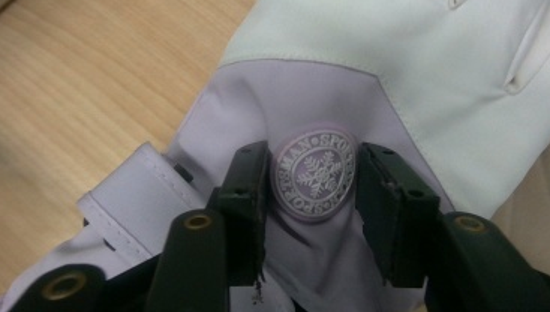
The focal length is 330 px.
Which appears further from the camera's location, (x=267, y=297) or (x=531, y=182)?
(x=531, y=182)

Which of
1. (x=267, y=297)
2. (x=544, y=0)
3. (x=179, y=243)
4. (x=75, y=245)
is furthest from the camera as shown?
(x=544, y=0)

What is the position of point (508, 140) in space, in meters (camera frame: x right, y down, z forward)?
(0.092, -0.006, 0.126)

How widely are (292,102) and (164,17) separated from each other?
122 millimetres

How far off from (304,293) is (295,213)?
0.080ft

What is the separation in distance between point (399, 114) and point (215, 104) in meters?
0.072

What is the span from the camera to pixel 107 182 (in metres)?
0.092

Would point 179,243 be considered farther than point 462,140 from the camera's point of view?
No

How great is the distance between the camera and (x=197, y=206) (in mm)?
92

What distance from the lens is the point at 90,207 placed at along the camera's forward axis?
9.0 centimetres

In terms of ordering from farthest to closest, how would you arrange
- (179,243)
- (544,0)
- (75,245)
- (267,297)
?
(544,0)
(75,245)
(267,297)
(179,243)

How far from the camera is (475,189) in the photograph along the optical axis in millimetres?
121

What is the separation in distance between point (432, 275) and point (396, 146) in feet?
0.204

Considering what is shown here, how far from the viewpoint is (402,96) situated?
0.128 metres

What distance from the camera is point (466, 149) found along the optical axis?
126 millimetres

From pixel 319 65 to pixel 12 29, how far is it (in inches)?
7.81

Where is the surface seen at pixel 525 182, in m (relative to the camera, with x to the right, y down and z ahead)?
(0.110, 0.011, 0.139)

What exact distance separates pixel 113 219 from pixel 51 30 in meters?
0.168

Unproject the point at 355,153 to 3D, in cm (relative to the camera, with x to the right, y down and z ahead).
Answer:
(2.8, -0.1, 11.2)

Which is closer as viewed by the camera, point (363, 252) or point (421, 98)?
point (363, 252)

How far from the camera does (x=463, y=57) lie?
0.434 ft

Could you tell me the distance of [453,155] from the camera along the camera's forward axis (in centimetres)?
12.5

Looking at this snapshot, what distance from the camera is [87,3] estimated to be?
0.201 metres
